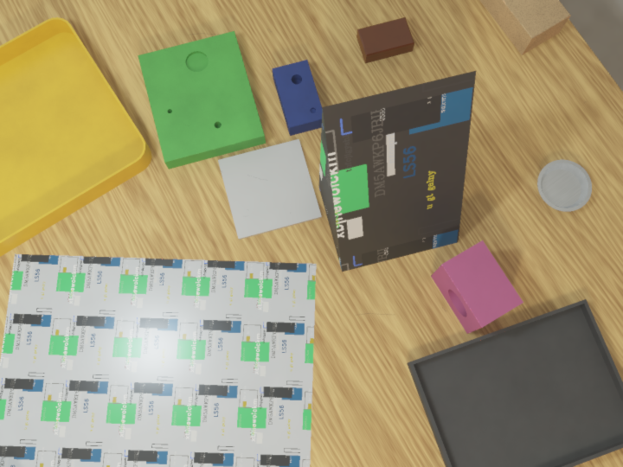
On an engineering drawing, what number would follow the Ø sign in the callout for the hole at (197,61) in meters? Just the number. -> 0.023
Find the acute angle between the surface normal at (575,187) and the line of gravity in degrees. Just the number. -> 1
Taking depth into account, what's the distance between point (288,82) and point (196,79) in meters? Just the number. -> 0.093
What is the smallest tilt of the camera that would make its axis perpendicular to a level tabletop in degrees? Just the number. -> 14
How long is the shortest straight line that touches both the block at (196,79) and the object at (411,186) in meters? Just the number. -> 0.072
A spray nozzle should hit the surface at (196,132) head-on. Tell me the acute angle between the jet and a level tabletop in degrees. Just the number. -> 90
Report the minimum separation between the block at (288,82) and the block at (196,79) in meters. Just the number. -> 0.026
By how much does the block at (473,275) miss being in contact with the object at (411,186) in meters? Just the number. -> 0.015
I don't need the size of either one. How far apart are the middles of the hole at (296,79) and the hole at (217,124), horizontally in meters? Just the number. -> 0.093
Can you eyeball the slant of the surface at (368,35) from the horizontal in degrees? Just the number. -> 0
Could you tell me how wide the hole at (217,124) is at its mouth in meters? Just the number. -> 0.007
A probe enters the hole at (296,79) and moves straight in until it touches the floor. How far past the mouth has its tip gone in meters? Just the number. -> 0.011
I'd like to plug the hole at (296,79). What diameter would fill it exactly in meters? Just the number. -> 0.011
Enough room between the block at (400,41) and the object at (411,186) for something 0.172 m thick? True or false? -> false
